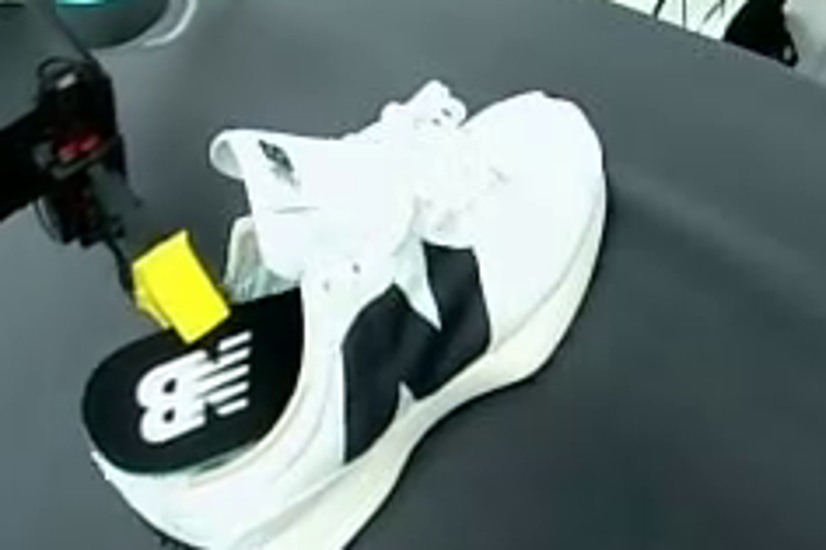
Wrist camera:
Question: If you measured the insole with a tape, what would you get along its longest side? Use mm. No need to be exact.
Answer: 89

